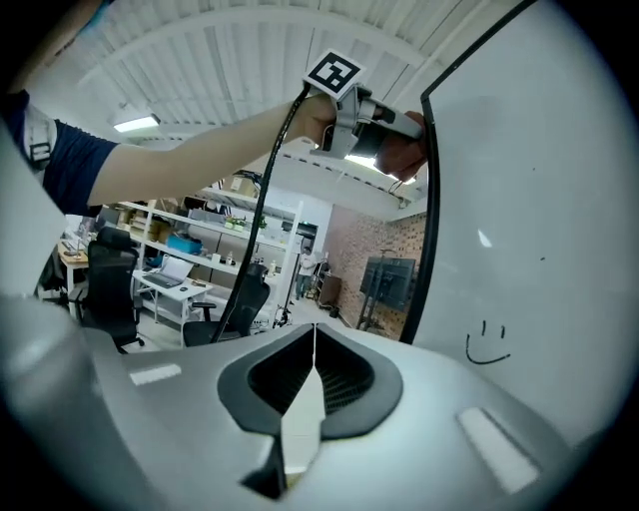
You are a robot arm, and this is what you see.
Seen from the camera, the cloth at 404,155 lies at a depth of 20 centimeters.
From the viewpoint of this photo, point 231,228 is 148 centimeters away.
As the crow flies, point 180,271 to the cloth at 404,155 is 183 centimeters.
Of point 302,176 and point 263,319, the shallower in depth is point 263,319.
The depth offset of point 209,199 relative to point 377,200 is -48 centimeters.
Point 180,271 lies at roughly 120 centimeters from the camera.
